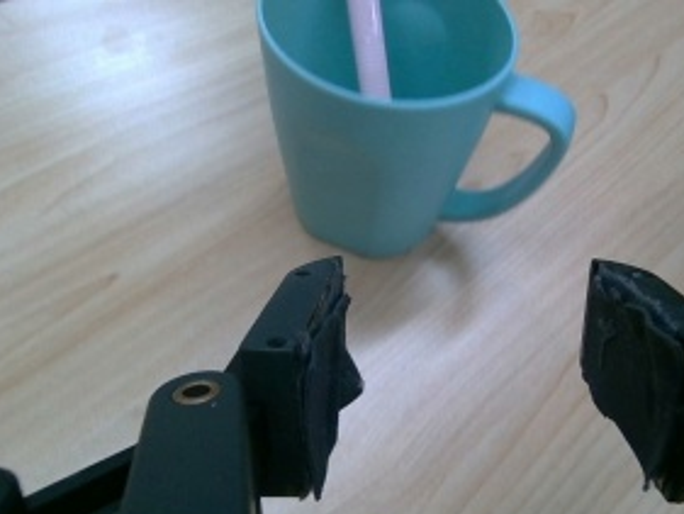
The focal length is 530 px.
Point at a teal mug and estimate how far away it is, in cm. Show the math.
Pixel: (376, 152)
Endpoints: (276, 129), (573, 129)
Apparent span = 573 − 276 = 297 px
Real span ≈ 10.9 cm
Distance from the camera = focal length × real span ÷ apparent span = 530 × 10.9 ÷ 297 = 19.5 cm
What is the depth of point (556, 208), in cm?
27.9
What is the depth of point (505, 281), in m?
0.25
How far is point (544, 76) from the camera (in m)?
0.33
